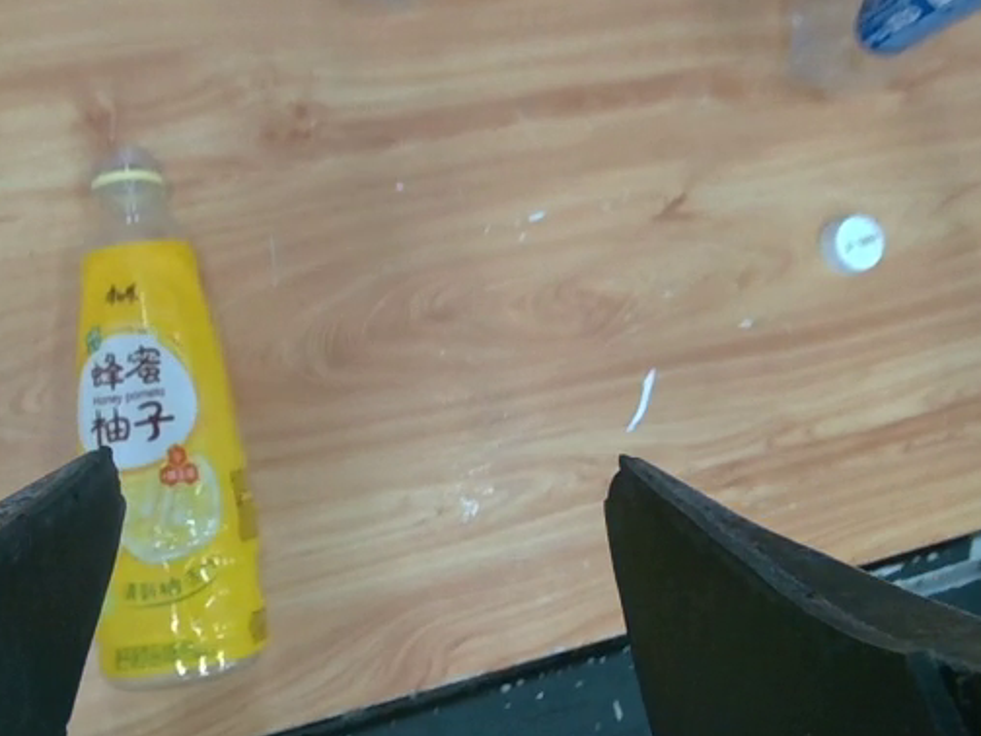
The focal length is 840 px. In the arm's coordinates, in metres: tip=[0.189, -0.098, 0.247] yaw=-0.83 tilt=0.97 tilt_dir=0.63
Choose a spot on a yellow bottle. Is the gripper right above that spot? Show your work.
Yellow bottle: pixel (181, 625)
Where the gripper would land: (278, 442)
Gap right in the picture ≈ -0.039 m
Gap up in the picture ≈ -0.068 m
Picture right, in the arm's axes = (cos(yaw), sin(yaw)) = (cos(-0.83), sin(-0.83)) = (0.675, -0.738)
Picture up, in the arm's axes = (-sin(yaw), cos(yaw)) = (0.738, 0.675)
Move = gap right × picture right + gap up × picture up = -0.039 × (0.675, -0.738) + (-0.068) × (0.738, 0.675) = (-0.077, -0.017) m
Goal = tip + move = (0.189, -0.098) + (-0.077, -0.017) = (0.112, -0.115) m
Distance to move = √((-0.077)² + (-0.017)²) = 0.079 m
Lined up (within 0.02 m)? 0.079 ≥ 0.02, so no
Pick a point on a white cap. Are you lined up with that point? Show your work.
White cap: pixel (851, 236)
Where the gripper would land: (278, 442)
Gap right in the picture ≈ 0.295 m
Gap up in the picture ≈ 0.111 m
Picture right, in the arm's axes = (cos(yaw), sin(yaw)) = (cos(-0.83), sin(-0.83)) = (0.675, -0.738)
Picture up, in the arm's axes = (-sin(yaw), cos(yaw)) = (0.738, 0.675)
Move = gap right × picture right + gap up × picture up = 0.295 × (0.675, -0.738) + 0.111 × (0.738, 0.675) = (0.281, -0.143) m
Goal = tip + move = (0.189, -0.098) + (0.281, -0.143) = (0.470, -0.241) m
Distance to move = √(0.281² + (-0.143)²) = 0.315 m
Lined up (within 0.02 m)? 0.315 ≥ 0.02, so no
